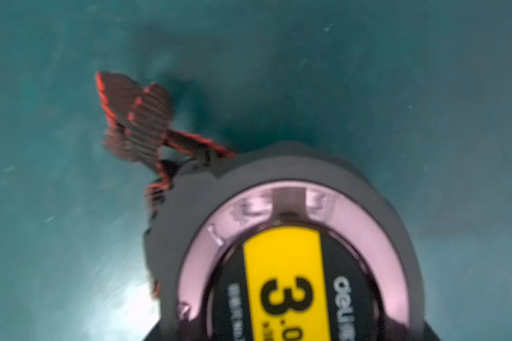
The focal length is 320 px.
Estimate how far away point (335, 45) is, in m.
0.108
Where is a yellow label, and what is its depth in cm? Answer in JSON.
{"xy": [284, 265], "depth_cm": 6.7}
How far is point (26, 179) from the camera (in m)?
0.118
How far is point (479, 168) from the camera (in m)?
0.113
